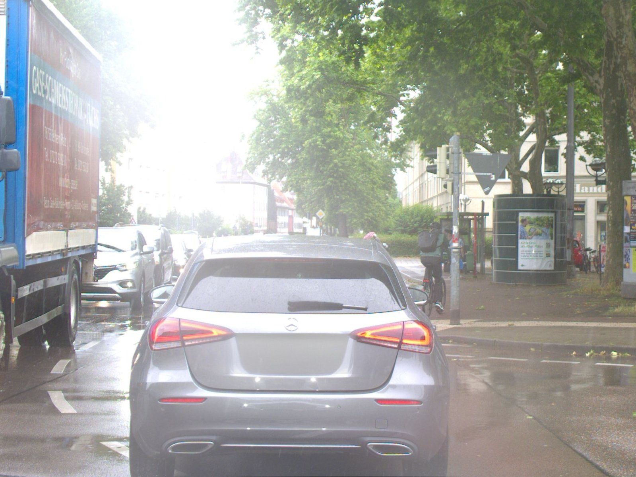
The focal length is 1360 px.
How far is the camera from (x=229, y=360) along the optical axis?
22.8 ft

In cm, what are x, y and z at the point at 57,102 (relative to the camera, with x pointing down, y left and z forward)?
(-135, 260, 1366)

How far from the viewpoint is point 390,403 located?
22.7 feet

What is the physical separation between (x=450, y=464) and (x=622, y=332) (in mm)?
15236

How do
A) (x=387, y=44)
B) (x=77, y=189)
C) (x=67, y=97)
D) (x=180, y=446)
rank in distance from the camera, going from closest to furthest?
(x=180, y=446) < (x=67, y=97) < (x=77, y=189) < (x=387, y=44)

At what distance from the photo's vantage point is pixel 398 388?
6.97 meters

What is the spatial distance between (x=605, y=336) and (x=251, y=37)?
65.5 feet

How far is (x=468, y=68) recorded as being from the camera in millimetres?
43463

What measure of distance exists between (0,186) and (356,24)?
25.7 m

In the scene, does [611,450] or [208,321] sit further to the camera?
[611,450]

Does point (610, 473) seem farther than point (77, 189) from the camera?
No

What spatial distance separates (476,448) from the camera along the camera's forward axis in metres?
6.97

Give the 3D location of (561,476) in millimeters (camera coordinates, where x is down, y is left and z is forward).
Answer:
(1467, -1511, 8429)

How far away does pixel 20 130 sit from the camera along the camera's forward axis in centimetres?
1117

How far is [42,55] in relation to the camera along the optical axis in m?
13.1

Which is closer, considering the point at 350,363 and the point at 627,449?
the point at 350,363

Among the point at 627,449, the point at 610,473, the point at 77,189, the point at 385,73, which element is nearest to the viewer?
the point at 610,473

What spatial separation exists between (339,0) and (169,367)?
83.8 ft

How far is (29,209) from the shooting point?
43.4 feet

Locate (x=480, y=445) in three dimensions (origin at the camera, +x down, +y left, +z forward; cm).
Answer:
(104, -82, 687)

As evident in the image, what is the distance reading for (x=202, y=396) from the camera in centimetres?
694

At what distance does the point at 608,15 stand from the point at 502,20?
333 inches

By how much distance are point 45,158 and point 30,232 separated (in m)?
0.82
